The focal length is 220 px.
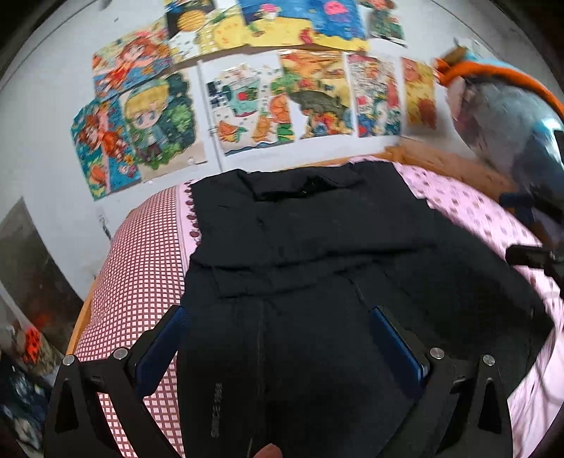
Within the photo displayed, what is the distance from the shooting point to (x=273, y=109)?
65.0 centimetres

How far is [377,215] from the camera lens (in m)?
0.33

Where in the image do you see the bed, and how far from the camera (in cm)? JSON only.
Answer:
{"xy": [140, 267], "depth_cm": 31.0}

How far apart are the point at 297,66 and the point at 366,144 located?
0.43 m

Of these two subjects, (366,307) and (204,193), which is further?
(204,193)

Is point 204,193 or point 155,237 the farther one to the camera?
point 204,193

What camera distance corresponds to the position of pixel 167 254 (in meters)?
0.33

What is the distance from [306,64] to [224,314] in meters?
0.81

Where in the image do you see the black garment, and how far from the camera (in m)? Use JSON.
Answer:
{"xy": [310, 240], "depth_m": 0.300}

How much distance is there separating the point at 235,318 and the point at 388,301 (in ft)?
0.60

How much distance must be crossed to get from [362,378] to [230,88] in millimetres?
795

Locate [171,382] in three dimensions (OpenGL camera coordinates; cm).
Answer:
(-11.0, -14.2, -17.1)

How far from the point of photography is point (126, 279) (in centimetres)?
29.2

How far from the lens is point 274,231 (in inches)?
12.85

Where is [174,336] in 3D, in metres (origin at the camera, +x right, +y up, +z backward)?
(-0.051, -0.045, -0.092)

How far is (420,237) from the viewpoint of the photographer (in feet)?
0.98

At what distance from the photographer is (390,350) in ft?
0.26

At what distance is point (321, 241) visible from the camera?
29.7cm

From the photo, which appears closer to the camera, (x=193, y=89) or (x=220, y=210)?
(x=220, y=210)

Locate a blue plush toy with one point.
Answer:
(508, 116)
